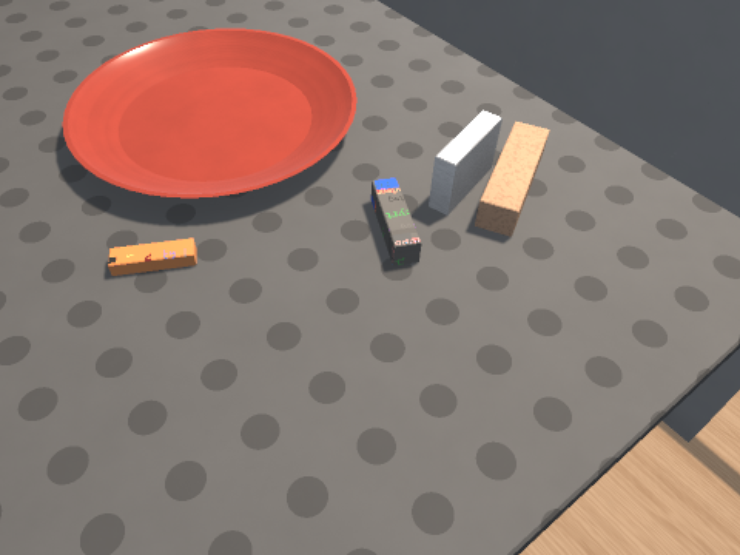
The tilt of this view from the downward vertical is 40 degrees.
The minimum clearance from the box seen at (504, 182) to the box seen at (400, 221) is 5.3 cm.
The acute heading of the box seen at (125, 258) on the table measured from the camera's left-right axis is 11 degrees.
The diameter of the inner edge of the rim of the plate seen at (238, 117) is 25.0 cm.
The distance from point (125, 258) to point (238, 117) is 19.0 cm.
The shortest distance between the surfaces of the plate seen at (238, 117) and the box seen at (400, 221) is 4.6 cm.
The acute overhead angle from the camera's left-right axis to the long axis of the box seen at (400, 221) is 77 degrees.
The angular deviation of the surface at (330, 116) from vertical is 64 degrees.
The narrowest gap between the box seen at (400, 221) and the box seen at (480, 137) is 2.4 cm.
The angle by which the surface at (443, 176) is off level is 90 degrees.
